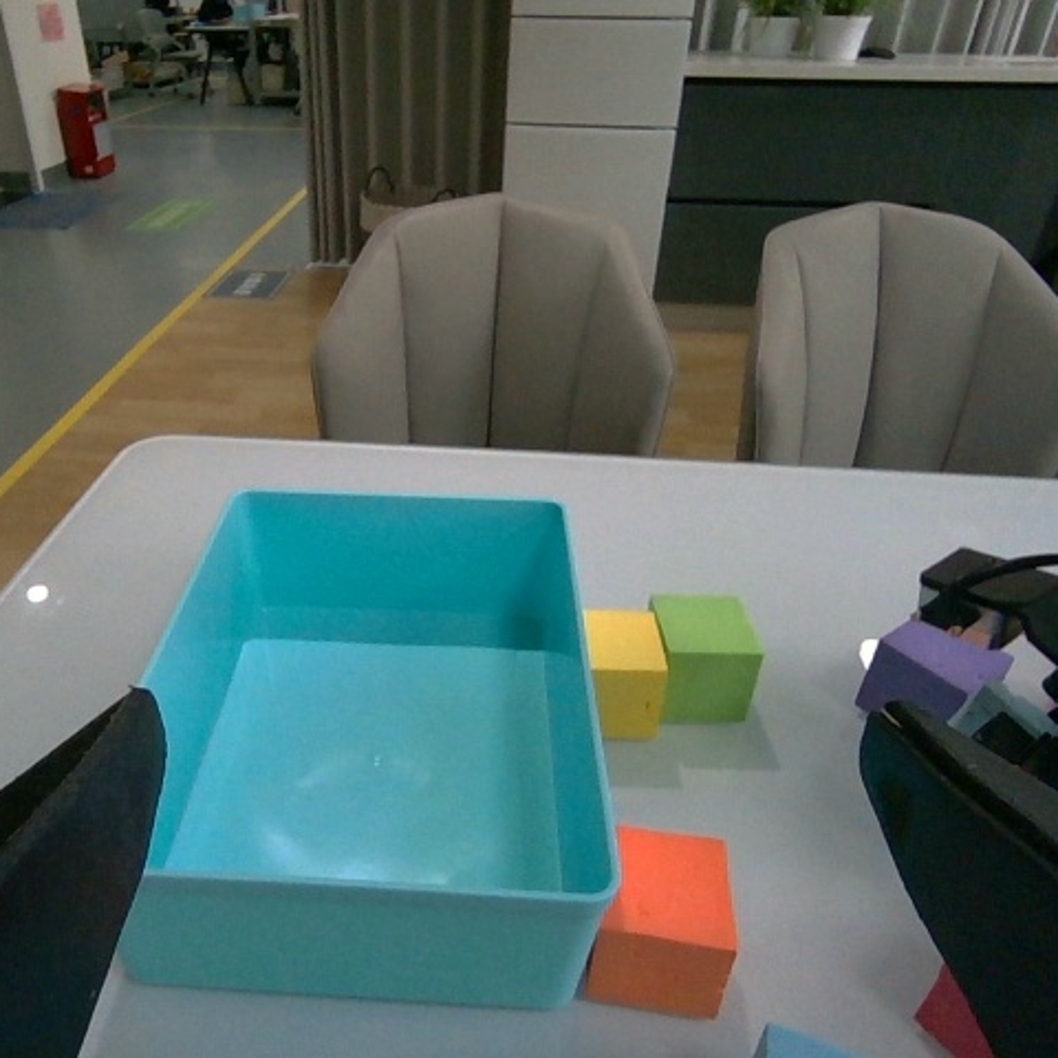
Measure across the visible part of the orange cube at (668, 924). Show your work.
Actual size ≈ 8.0 cm
Endpoints: (654, 1008), (683, 836)
Apparent size = √((683 - 654)² + (1008 - 836)²) = 174 px
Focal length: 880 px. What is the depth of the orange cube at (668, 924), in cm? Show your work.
Depth = focal length × actual size / apparent size = 880 × 8.0 / 174 = 40.5 cm
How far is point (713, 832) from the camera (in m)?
0.512
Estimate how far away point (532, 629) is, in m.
0.659
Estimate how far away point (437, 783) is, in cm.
53.9
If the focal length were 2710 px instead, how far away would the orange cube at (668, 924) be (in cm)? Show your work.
Depth = focal length × actual size / apparent size = 2710 × 8.0 / 174 = 124.6 cm
